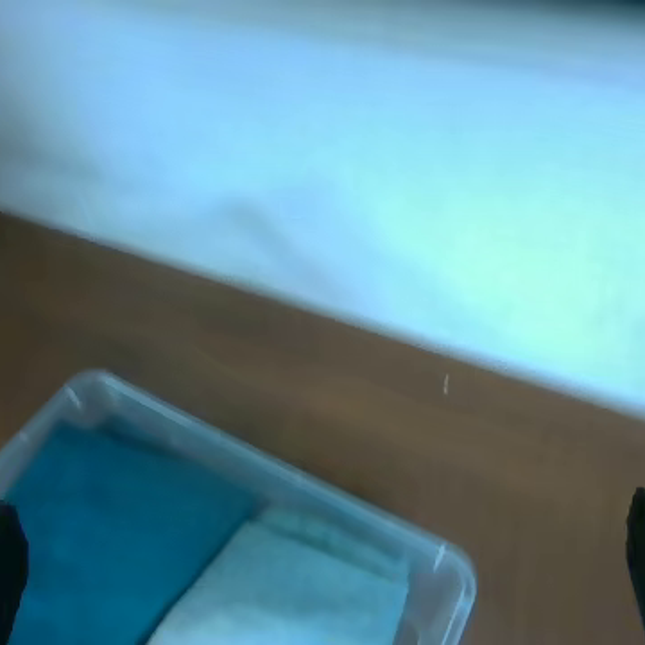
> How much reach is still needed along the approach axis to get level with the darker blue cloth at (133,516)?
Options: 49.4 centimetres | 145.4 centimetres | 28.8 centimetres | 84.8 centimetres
28.8 centimetres
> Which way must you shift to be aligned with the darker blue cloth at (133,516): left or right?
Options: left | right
left
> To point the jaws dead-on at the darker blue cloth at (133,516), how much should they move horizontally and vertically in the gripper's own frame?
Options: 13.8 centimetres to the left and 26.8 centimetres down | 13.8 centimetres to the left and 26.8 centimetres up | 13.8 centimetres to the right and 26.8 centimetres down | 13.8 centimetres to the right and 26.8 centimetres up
13.8 centimetres to the left and 26.8 centimetres down
